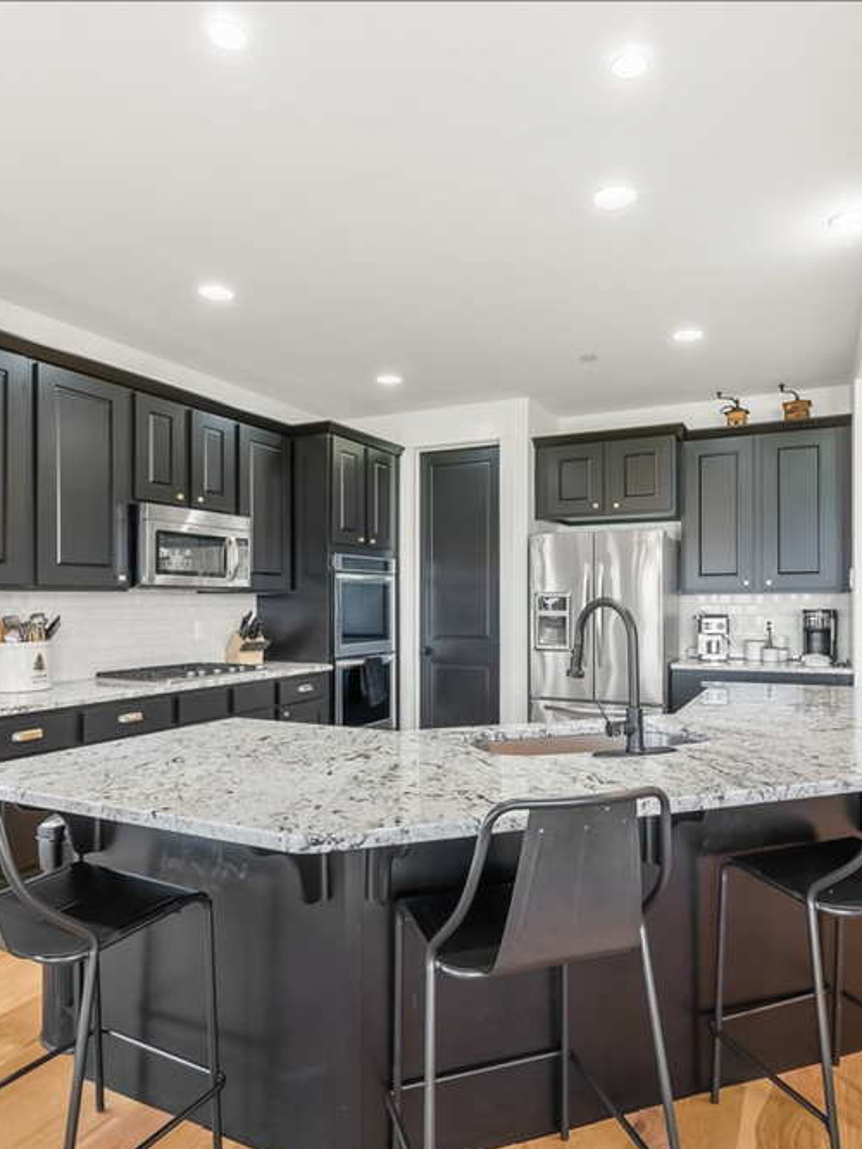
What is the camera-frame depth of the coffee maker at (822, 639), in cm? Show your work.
Opposite edges: (829, 609), (829, 663)
True size parallel to the image plane ≈ 34.4 cm
Size in the image = 663 − 609 = 54 px
Focal length ≈ 780 px
Distance from the camera = focal length × true size / size in the image = 780 × 34.4 / 54 = 496.9 cm
